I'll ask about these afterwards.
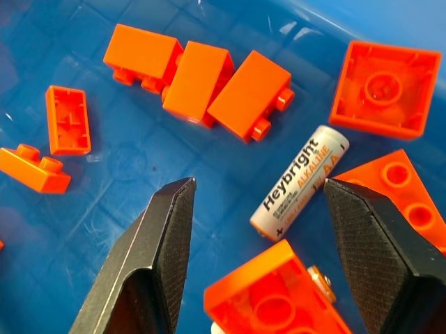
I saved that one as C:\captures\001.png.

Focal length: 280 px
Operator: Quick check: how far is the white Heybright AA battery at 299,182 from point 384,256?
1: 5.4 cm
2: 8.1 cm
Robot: 1: 5.4 cm
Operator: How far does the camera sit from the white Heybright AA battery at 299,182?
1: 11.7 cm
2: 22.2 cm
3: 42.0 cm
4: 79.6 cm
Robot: 1: 11.7 cm
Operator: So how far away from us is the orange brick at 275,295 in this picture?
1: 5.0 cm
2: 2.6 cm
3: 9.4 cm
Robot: 3: 9.4 cm
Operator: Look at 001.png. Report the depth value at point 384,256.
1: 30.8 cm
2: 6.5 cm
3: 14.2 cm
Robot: 2: 6.5 cm
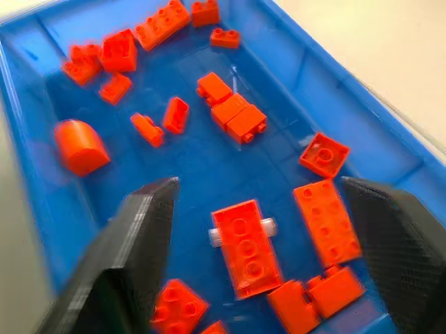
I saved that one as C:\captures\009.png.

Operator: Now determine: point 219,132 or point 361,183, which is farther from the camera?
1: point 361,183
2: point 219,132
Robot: 2: point 219,132
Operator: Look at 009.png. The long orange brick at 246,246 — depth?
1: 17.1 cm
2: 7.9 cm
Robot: 1: 17.1 cm
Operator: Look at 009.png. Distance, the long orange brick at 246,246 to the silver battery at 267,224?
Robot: 2.1 cm
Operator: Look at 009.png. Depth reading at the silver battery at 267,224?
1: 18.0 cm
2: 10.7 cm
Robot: 1: 18.0 cm
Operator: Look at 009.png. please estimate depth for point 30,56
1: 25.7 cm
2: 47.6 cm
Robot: 1: 25.7 cm
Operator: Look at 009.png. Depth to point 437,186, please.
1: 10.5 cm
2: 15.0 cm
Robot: 2: 15.0 cm
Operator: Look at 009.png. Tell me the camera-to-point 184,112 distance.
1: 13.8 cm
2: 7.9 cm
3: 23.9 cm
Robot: 3: 23.9 cm
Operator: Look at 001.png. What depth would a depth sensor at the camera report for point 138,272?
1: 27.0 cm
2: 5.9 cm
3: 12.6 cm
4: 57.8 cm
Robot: 2: 5.9 cm
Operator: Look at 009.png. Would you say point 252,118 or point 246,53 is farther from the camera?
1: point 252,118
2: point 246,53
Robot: 2: point 246,53
